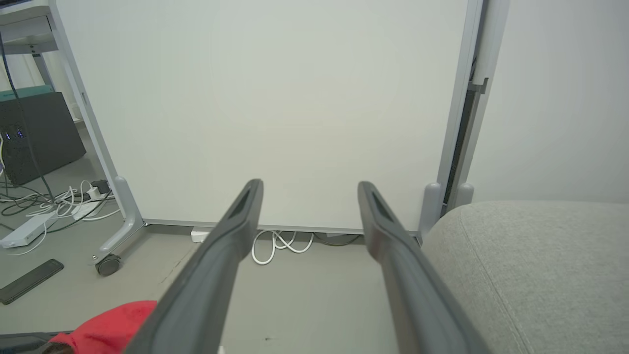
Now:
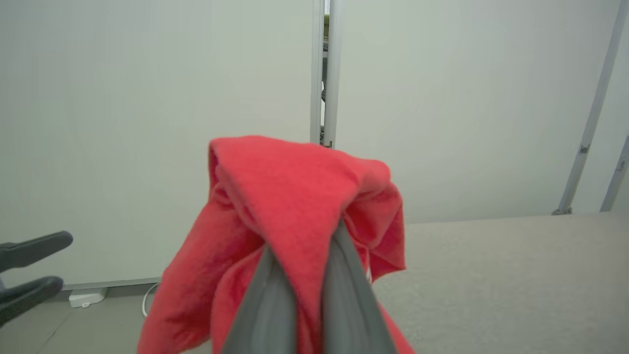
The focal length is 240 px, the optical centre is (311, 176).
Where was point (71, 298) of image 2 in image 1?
[193, 233]
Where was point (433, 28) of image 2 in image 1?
out of view
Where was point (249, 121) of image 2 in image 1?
[377, 51]
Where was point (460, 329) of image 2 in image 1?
out of view
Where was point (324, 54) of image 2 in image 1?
out of view
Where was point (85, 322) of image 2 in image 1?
hidden
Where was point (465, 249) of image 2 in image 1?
out of view
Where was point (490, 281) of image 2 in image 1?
out of view
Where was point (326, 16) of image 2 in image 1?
out of view
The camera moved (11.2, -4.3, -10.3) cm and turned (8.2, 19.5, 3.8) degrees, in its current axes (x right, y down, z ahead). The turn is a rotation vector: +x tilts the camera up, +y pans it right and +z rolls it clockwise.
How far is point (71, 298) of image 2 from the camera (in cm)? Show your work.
In image 1: (193, 233)
Lens distortion: too large to triangulate
Depth by eye ≈ 71.0 cm
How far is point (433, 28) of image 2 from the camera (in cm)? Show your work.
In image 1: out of view, so can't triangulate
Depth by eye ≈ 67.1 cm
